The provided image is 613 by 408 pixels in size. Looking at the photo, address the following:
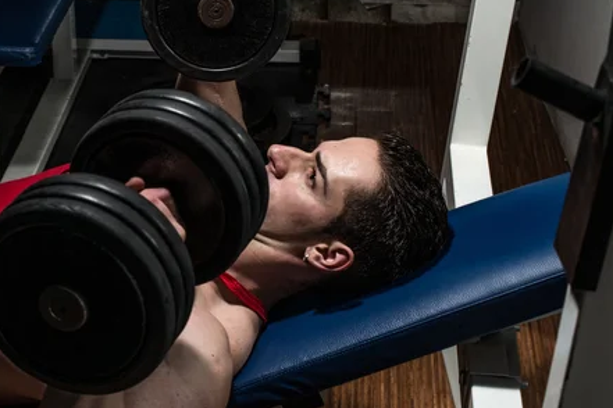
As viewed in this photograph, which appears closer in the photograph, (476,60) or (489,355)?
(489,355)

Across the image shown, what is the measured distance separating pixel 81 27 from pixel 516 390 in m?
2.52

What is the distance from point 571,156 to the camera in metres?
3.04

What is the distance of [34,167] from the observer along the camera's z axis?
277 centimetres

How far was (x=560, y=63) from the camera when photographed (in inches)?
128

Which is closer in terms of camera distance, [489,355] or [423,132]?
[489,355]

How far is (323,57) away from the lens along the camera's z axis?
3652 millimetres

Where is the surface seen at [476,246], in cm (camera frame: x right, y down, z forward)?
(28, 7, 161)

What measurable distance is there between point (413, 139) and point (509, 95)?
0.49 metres

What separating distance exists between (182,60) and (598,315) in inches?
34.3

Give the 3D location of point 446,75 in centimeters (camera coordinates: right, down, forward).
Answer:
(51, -47, 353)

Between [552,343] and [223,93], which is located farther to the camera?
[552,343]

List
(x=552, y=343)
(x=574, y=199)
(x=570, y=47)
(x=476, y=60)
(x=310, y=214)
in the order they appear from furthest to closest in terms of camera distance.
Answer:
(x=570, y=47) > (x=552, y=343) > (x=476, y=60) > (x=310, y=214) > (x=574, y=199)

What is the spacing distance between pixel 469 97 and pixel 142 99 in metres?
1.18

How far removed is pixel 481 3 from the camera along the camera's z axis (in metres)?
1.93

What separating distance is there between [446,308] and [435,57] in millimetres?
2308

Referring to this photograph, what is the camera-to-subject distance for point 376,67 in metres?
3.60

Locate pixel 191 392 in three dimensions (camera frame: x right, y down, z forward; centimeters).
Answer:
(-16, 25, 129)

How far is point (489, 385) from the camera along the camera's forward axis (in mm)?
1622

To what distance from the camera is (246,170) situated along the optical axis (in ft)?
3.30

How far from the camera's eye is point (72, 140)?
121 inches

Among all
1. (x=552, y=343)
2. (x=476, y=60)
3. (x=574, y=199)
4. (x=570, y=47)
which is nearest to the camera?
(x=574, y=199)

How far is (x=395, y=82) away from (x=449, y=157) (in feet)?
4.69
